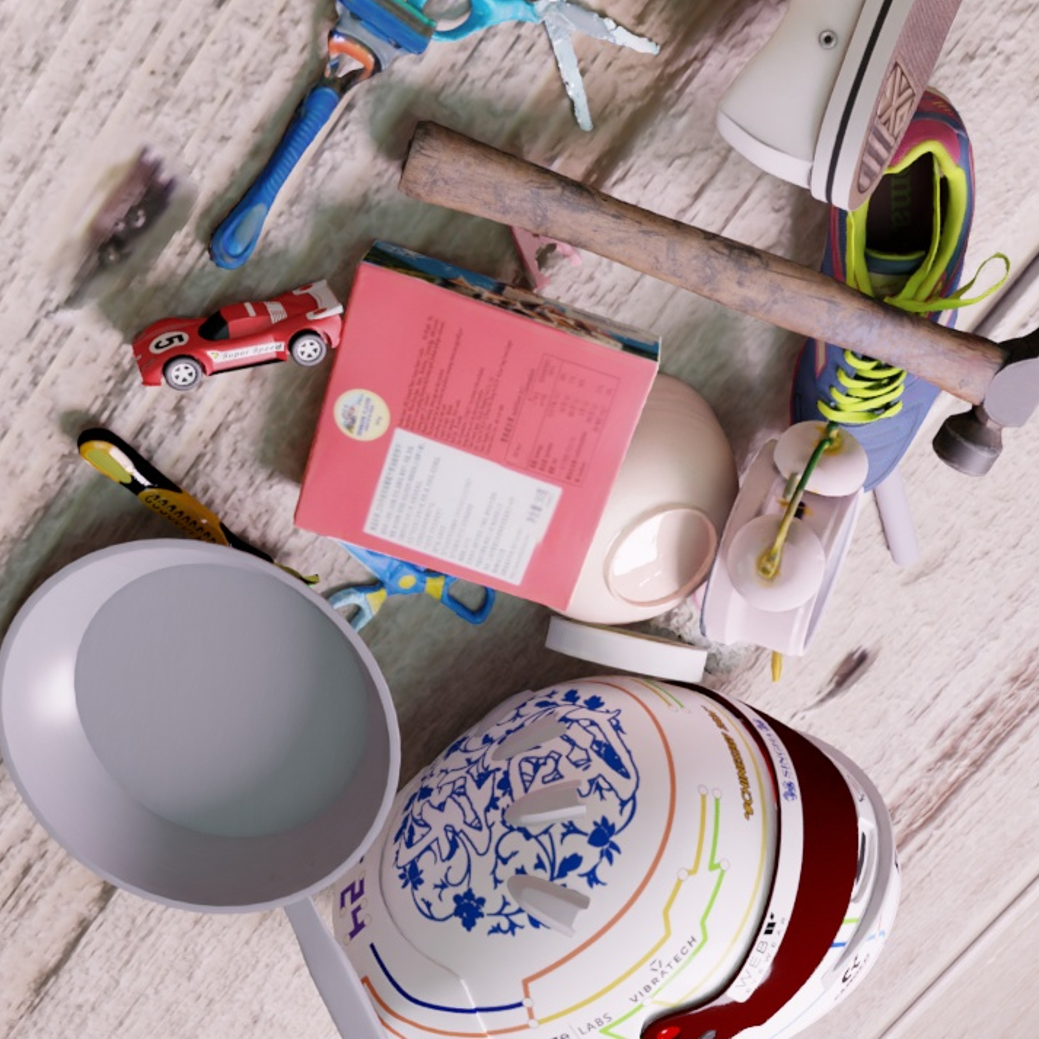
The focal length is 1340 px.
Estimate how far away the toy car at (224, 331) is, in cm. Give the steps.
Opposite edges: (136, 364), (343, 314)
True size ≈ 9.5 cm
Size in pixels = √((343 - 136)² + (364 - 314)²) = 213 px
Depth = focal length × true size / size in pixels = 1340 × 9.5 / 213 = 59.8 cm
